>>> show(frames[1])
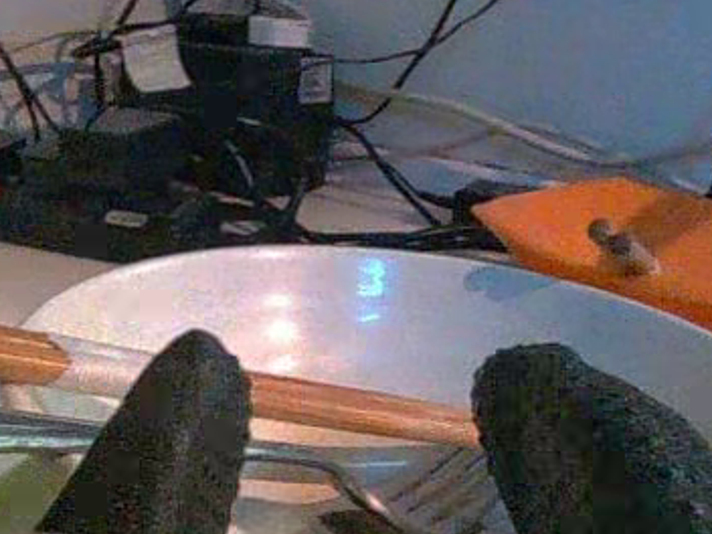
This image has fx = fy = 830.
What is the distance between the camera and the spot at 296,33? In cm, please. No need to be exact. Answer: approx. 63 cm
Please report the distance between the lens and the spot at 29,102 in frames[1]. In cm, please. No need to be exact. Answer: approx. 64 cm
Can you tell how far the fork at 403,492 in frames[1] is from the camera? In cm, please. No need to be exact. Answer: approx. 17 cm
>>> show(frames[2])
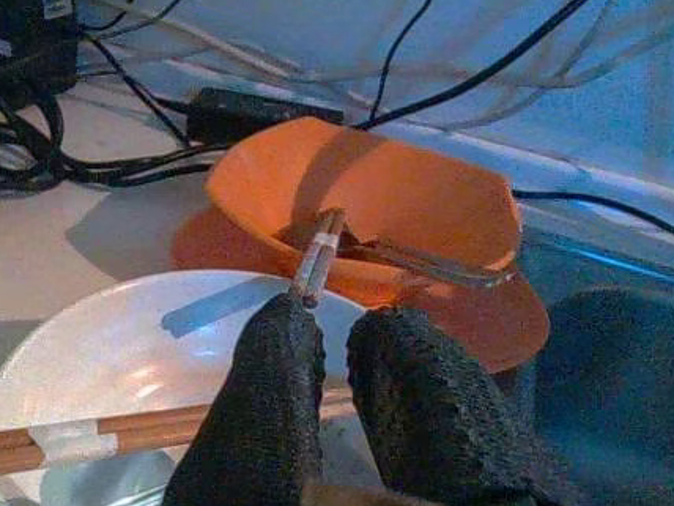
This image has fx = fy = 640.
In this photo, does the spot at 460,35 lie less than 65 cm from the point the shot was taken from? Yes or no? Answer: yes
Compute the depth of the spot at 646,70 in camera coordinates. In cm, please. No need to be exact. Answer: approx. 50 cm
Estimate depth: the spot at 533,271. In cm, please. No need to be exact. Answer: approx. 48 cm
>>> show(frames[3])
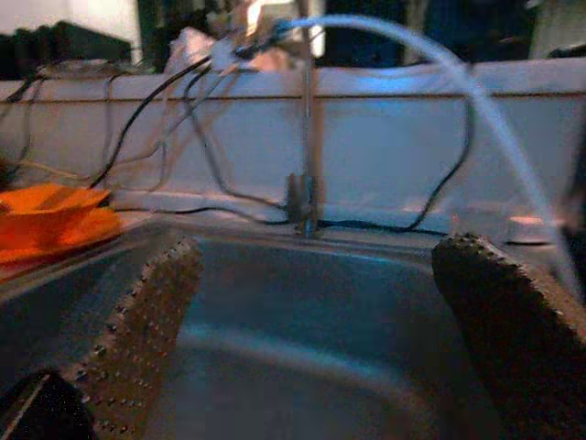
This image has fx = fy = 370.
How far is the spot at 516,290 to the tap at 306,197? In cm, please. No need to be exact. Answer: approx. 45 cm
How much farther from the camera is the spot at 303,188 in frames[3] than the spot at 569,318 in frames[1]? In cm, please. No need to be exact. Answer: 28 cm
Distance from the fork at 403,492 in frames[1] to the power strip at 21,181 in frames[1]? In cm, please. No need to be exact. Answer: approx. 38 cm
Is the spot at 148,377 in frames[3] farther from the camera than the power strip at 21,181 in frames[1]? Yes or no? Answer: no
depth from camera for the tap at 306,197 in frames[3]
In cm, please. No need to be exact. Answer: approx. 52 cm
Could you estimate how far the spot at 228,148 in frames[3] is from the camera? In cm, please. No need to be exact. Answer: approx. 59 cm
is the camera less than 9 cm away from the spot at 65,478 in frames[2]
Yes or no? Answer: no
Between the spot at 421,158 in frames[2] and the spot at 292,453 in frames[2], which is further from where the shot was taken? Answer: the spot at 421,158 in frames[2]
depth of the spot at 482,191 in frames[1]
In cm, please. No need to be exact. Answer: approx. 59 cm
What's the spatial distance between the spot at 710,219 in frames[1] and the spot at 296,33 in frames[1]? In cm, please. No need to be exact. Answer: approx. 33 cm
